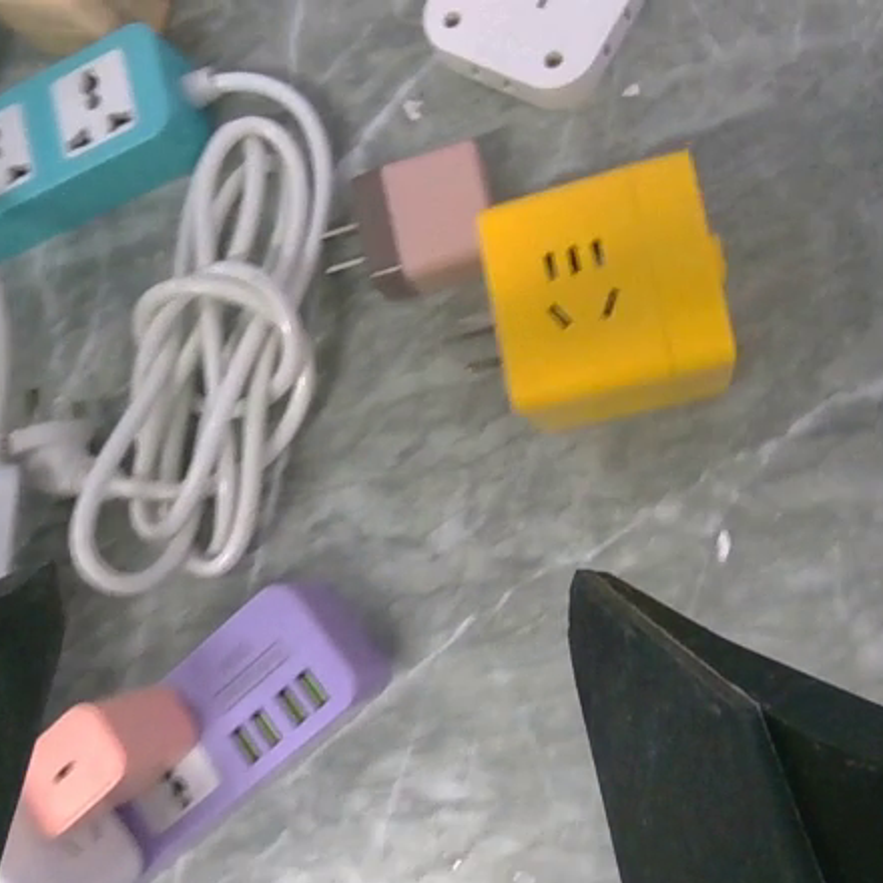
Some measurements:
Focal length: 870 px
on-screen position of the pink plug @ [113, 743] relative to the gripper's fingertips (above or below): Below.
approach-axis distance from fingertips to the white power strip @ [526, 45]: 8 in.
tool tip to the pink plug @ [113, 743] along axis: 1 in.
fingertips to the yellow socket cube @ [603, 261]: 5 in.
